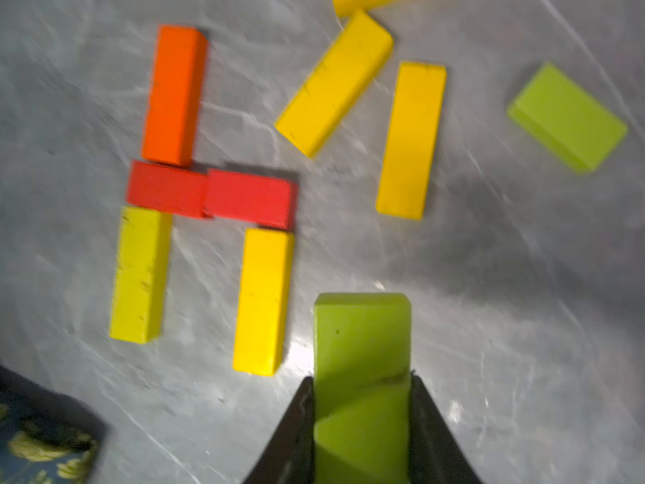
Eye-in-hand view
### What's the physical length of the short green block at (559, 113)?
approx. 6.1 centimeters

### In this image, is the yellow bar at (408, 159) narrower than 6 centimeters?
yes

